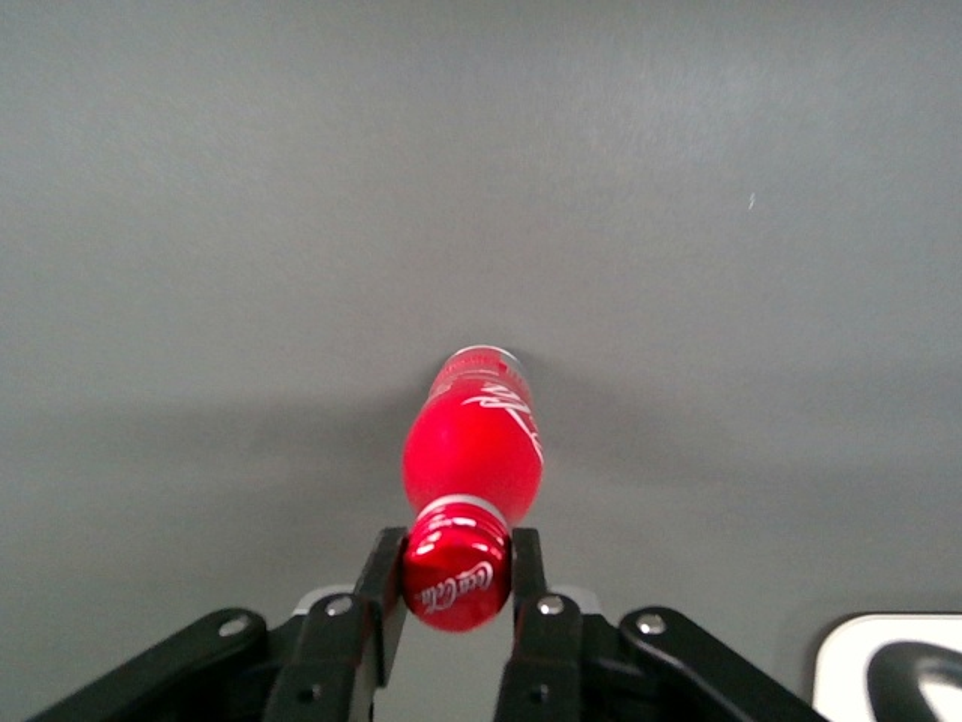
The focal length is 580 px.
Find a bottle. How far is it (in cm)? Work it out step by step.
Position in the image: (472, 462)
Edge pixels: (405, 488), (537, 488)
Size in the image = 537 − 405 = 132 px
Actual size ≈ 4.3 cm
Distance from the camera = focal length × actual size / size in the image = 580 × 4.3 / 132 = 18.9 cm
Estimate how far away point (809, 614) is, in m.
0.349
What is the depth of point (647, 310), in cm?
31.7
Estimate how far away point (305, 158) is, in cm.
30.3
